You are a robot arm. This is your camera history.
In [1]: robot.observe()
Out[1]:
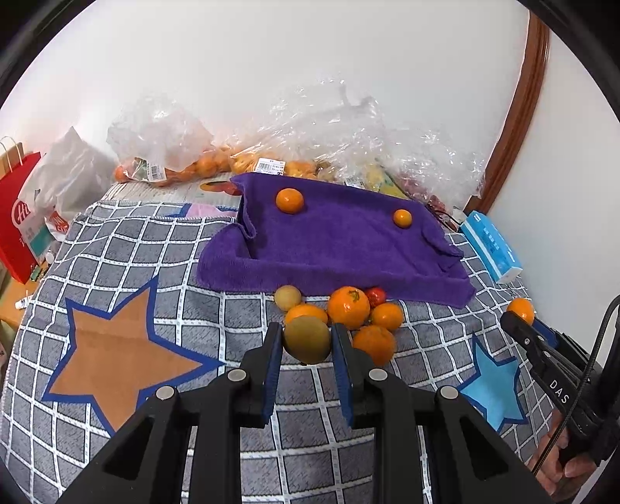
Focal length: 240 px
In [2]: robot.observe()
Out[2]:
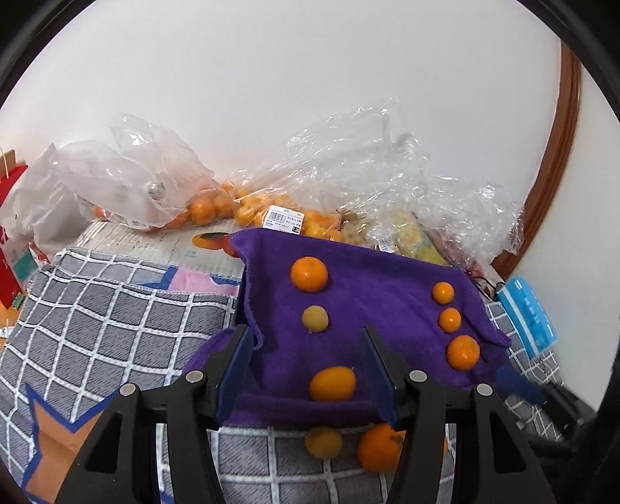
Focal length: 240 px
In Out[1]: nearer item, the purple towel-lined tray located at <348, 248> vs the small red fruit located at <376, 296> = small red fruit
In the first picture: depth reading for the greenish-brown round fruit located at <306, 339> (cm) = 11.0
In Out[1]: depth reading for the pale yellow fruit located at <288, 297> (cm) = 22.7
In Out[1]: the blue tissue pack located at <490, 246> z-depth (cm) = 37.4
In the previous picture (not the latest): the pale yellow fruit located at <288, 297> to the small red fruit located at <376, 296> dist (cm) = 9.8
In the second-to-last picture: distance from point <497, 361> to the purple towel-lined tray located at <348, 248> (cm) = 27.8
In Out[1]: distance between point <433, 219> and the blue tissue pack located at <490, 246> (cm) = 14.0
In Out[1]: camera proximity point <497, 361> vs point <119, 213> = point <497, 361>
